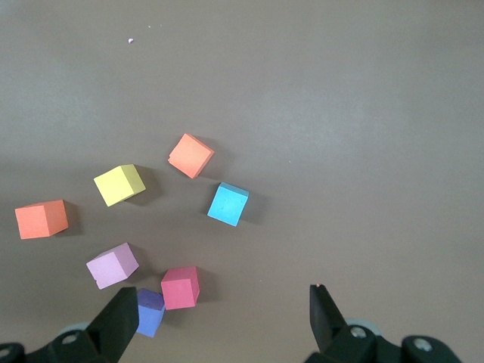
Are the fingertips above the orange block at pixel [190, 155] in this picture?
No

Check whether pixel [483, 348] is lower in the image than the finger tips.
Yes

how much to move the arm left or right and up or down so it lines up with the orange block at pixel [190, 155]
Left 8.2 centimeters; up 6.6 centimeters

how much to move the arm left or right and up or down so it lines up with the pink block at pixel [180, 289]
Left 10.9 centimeters; down 19.3 centimeters

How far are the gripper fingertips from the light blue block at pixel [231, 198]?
37.9 centimeters

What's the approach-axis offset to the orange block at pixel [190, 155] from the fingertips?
38.1 centimeters

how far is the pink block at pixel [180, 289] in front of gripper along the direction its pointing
38.4 centimeters

